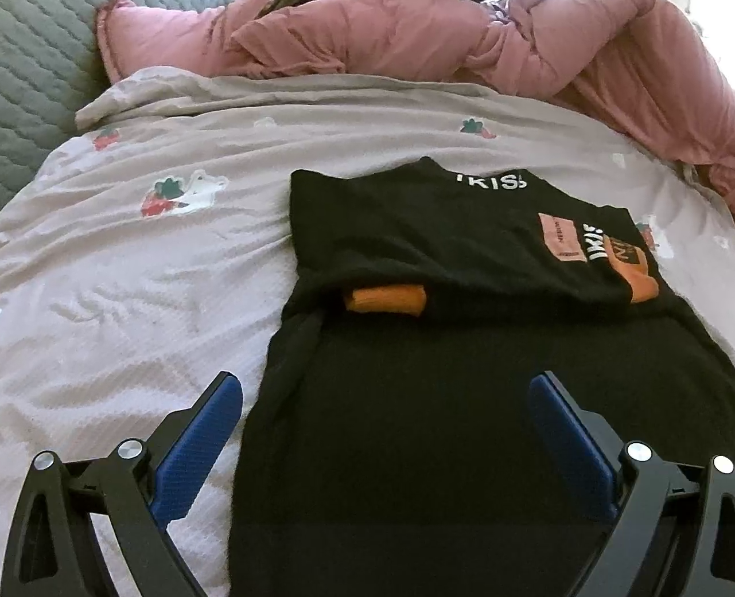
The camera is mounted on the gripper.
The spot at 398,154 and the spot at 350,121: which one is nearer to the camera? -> The spot at 398,154
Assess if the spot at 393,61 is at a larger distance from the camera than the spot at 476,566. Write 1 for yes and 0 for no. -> 1
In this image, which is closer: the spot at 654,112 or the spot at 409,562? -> The spot at 409,562
